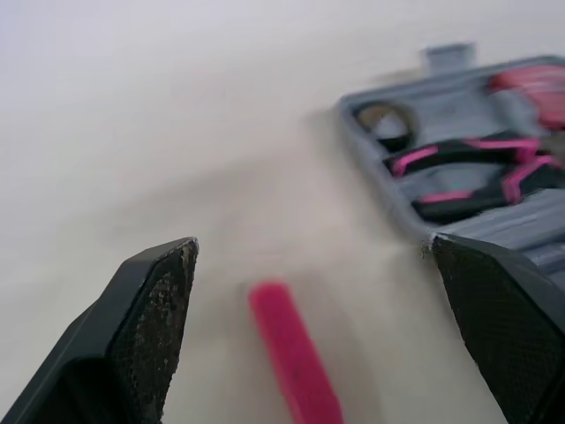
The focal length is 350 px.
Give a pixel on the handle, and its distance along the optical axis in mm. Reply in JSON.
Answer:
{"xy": [291, 361], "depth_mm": 134}

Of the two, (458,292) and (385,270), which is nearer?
(458,292)

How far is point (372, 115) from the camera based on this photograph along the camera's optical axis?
0.688 ft

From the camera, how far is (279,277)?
159mm

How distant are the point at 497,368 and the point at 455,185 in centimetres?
12.6

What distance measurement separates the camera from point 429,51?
0.248 m

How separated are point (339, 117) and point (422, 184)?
7.1 cm

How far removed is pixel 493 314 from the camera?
0.240ft

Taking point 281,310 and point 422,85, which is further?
point 422,85

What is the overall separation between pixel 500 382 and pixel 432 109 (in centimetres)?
18.7

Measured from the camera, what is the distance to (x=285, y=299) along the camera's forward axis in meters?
0.151

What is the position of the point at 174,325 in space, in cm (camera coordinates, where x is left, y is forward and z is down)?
(2.6, 7.9, 2.7)

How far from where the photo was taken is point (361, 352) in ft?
0.466

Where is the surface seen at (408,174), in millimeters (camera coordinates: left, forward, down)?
(-65, 184, -19)

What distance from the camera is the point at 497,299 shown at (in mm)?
71

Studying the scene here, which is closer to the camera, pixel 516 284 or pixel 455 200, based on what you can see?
pixel 516 284

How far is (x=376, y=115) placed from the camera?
0.688ft

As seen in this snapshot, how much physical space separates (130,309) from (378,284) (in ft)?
0.403
